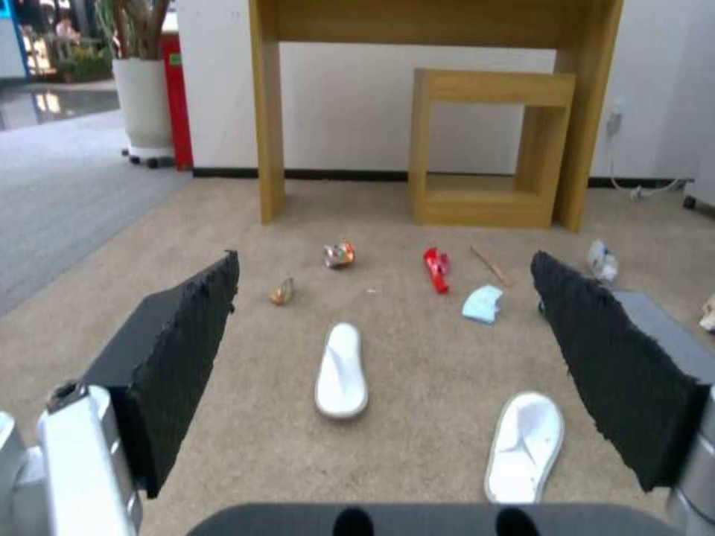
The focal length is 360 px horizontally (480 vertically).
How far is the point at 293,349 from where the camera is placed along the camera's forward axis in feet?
2.884

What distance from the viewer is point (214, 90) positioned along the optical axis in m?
1.962

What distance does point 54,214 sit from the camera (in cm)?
158.3

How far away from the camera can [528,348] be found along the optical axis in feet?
2.947

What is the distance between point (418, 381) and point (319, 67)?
5.161 feet

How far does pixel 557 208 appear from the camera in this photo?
1.604m

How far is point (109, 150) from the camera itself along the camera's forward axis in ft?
8.702

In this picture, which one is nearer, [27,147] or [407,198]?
[407,198]

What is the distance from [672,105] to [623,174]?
1.157ft

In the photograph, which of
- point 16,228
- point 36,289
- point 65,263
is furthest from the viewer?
point 16,228

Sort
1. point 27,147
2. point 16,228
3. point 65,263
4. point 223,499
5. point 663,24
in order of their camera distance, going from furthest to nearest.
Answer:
point 27,147 → point 663,24 → point 16,228 → point 65,263 → point 223,499

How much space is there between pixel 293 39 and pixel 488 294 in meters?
1.280

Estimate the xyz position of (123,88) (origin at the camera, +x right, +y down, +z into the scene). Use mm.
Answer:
(-1428, -804, 2135)

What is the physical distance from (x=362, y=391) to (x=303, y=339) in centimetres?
23.9

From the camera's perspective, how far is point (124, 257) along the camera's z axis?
1.253 metres

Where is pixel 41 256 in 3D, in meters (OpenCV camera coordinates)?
(-1.132, -0.023, 1.254)

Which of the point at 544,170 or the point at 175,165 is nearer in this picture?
the point at 544,170

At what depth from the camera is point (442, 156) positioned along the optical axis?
80.72 inches

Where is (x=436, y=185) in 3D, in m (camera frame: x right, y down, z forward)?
(0.370, -0.286, 1.693)

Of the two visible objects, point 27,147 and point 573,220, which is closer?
point 573,220

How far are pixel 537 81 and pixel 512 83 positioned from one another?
0.101m

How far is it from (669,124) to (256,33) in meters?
2.266

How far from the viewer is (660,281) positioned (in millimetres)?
1199
